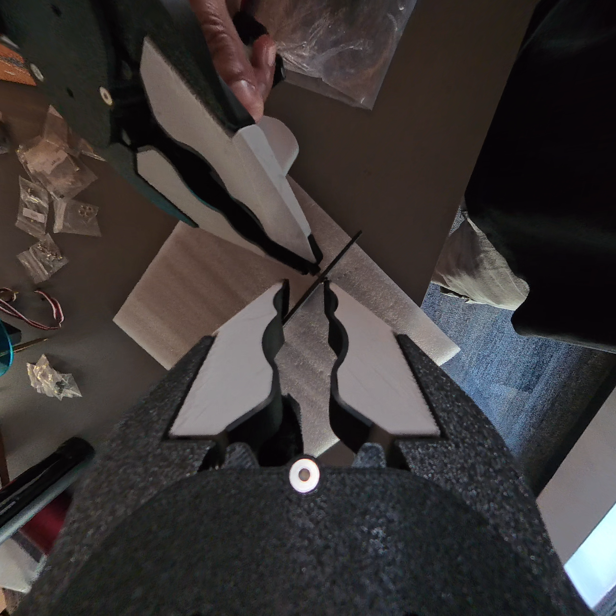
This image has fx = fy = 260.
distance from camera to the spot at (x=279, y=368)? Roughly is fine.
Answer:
About 31 cm
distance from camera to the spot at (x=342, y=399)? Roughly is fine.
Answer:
About 7 cm
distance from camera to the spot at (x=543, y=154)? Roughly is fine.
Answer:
About 25 cm
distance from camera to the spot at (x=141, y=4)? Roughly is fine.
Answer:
About 8 cm
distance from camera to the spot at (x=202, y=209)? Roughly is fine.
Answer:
About 13 cm
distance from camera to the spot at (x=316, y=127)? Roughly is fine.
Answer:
About 24 cm
